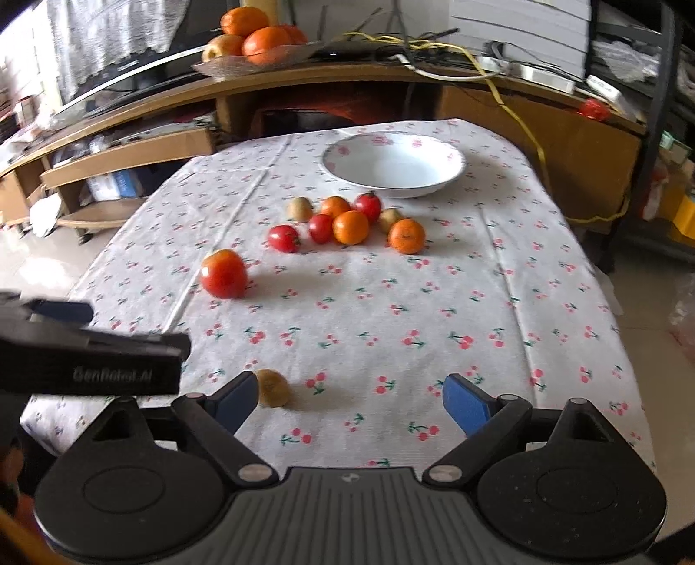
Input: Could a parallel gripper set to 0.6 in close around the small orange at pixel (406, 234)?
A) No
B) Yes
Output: A) No
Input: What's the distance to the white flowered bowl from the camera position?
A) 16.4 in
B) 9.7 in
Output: A) 16.4 in
